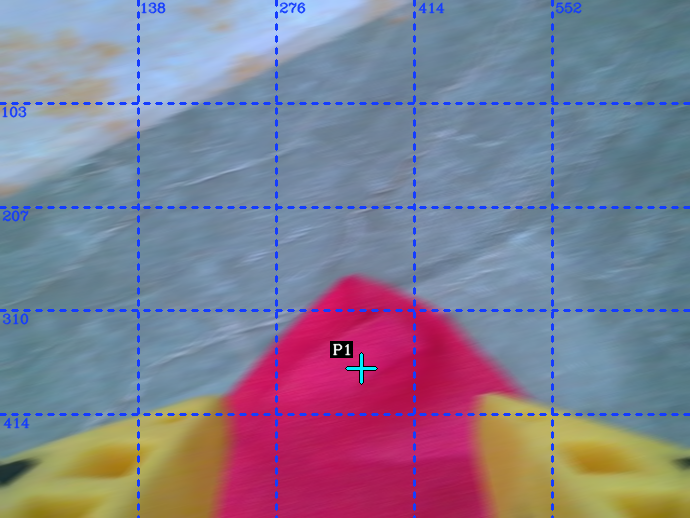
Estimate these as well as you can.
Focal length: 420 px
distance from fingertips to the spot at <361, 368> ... 2 in.
